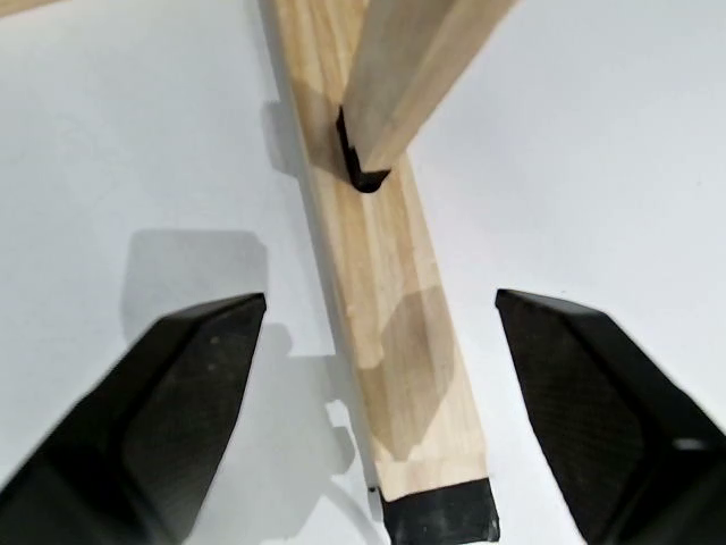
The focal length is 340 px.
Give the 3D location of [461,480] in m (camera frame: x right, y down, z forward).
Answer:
(0.029, 0.059, 0.107)

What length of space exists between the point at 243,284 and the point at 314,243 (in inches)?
1.21

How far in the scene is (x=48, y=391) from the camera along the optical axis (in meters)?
0.11

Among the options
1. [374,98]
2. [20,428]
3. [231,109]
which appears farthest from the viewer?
[231,109]

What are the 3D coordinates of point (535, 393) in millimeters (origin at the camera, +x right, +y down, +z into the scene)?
(39, 24, 81)

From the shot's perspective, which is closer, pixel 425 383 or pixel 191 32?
pixel 425 383

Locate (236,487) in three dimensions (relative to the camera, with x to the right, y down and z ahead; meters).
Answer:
(-0.044, 0.066, 0.115)

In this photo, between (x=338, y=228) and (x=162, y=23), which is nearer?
(x=338, y=228)

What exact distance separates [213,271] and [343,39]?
9.4 cm

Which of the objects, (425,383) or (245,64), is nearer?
(425,383)

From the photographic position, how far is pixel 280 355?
12.5 centimetres

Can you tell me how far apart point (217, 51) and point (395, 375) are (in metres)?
0.15

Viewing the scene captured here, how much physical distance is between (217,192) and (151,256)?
1.30 inches

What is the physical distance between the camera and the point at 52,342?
115 mm

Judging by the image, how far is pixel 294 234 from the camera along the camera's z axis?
13.3 centimetres

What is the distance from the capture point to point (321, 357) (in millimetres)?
127

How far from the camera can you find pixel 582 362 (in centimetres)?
6.3

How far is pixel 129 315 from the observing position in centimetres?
12.0

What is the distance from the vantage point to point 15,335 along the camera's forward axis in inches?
4.46

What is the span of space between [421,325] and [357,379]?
0.03 m

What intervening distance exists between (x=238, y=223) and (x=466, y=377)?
99mm

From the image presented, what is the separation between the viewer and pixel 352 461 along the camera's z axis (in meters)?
0.12

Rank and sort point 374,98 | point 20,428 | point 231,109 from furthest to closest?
point 231,109 > point 20,428 > point 374,98
